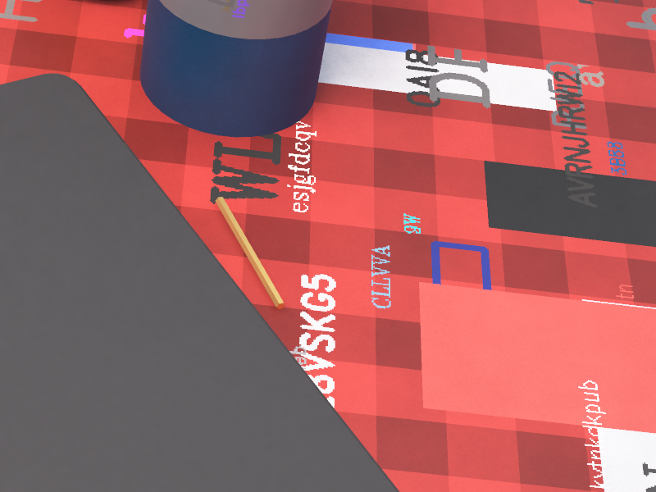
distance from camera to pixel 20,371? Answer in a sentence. It's roughly 23.0 inches from the lens.
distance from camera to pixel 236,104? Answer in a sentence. It's roughly 26.9 inches from the lens.
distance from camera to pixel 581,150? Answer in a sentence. It's roughly 28.1 inches from the lens.
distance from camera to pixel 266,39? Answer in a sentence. It's roughly 26.3 inches from the lens.
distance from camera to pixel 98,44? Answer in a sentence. It's roughly 28.3 inches from the lens.
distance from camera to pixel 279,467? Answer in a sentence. It's roughly 22.4 inches from the lens.
